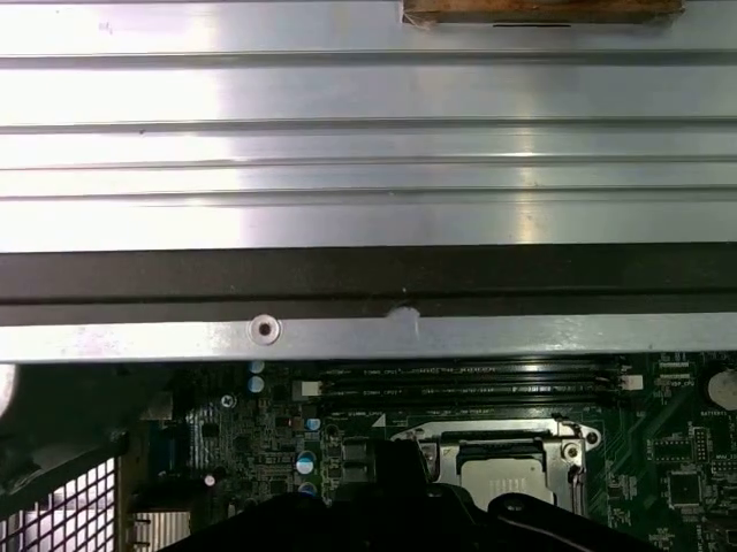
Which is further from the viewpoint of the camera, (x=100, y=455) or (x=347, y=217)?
(x=347, y=217)

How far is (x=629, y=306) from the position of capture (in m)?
0.08

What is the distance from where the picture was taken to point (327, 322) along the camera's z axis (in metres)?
0.07

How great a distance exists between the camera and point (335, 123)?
257mm

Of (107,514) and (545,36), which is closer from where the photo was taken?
(107,514)

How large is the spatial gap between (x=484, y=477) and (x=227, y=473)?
121 millimetres

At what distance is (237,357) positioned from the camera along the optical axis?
0.07 metres

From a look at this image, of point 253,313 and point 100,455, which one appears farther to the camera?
point 100,455

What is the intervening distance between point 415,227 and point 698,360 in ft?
0.52

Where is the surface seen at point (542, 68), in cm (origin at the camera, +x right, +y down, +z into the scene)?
(10.0, -12.2, 25.9)

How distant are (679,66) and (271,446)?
0.31 meters

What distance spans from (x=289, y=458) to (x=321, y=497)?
24 millimetres

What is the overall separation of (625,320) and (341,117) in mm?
214

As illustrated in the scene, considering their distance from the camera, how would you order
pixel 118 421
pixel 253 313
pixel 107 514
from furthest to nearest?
pixel 107 514 > pixel 118 421 > pixel 253 313

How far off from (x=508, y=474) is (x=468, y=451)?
0.02m

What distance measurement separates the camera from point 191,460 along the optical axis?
0.710ft

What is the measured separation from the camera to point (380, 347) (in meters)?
0.07

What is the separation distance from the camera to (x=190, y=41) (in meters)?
0.26

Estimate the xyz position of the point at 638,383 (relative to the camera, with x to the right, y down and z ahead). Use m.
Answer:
(0.123, 0.047, 0.206)

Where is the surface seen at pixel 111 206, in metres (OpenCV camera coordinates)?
(-0.146, -0.042, 0.255)

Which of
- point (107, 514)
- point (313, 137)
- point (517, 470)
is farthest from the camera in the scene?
point (313, 137)

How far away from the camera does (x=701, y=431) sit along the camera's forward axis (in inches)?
8.75

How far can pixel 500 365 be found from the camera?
221 millimetres
